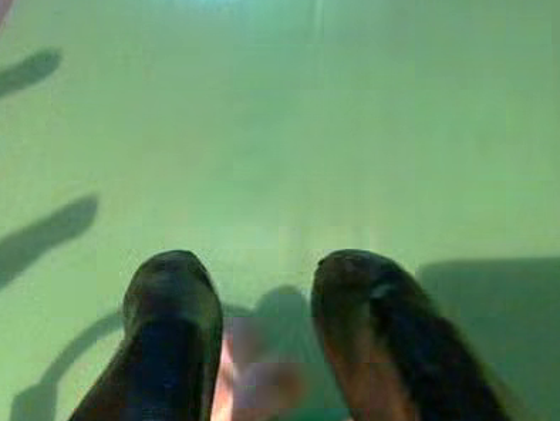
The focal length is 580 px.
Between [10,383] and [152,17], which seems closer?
[10,383]

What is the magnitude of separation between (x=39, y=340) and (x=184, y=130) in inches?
3.26

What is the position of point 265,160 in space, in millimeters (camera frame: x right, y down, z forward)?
(-5, -15, 182)

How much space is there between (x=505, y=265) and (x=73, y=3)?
0.21 metres

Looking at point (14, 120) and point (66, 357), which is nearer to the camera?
point (66, 357)

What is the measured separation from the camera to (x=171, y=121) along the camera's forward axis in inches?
7.88

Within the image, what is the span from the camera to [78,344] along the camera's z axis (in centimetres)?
16.0

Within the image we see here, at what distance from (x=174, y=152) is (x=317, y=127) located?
4.8cm

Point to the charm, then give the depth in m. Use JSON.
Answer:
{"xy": [260, 390], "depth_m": 0.123}

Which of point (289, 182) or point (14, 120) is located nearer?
point (289, 182)

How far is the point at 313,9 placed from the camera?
0.21 m

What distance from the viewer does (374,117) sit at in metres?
0.18

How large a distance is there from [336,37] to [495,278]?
10.1cm

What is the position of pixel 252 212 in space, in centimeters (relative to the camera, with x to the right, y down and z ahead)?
(-0.8, 0.1, 17.2)

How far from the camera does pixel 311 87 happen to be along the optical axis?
0.19 m

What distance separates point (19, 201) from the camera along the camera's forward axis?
0.642ft

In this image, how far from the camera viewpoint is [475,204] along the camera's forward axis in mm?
159

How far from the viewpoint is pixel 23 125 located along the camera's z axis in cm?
21.7
